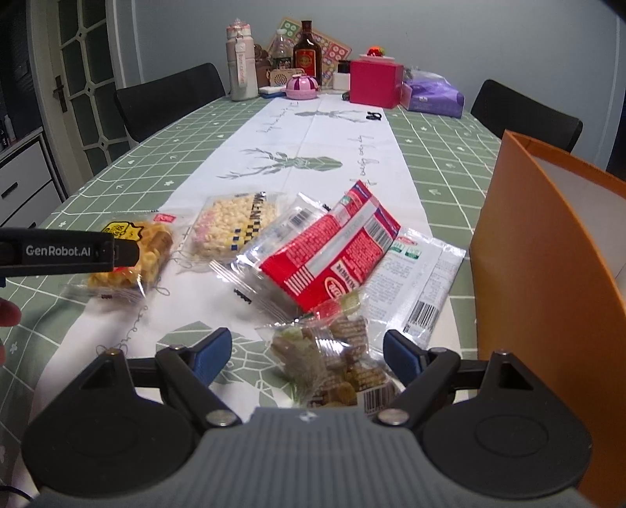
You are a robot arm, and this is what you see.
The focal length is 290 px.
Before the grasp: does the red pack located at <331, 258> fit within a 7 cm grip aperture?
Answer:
Yes
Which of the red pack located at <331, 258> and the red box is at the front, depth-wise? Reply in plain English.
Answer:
Depth-wise, of the red pack located at <331, 258> and the red box, the nearer is the red pack.
